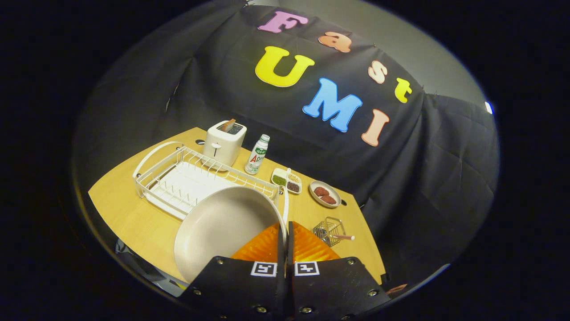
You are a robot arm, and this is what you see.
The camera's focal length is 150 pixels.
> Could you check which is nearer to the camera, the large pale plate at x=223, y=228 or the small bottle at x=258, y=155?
large pale plate
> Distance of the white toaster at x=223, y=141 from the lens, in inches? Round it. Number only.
18
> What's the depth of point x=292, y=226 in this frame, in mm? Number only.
126
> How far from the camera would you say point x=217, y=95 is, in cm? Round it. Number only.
70
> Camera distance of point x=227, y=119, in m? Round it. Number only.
0.78
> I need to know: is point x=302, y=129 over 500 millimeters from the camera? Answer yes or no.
yes
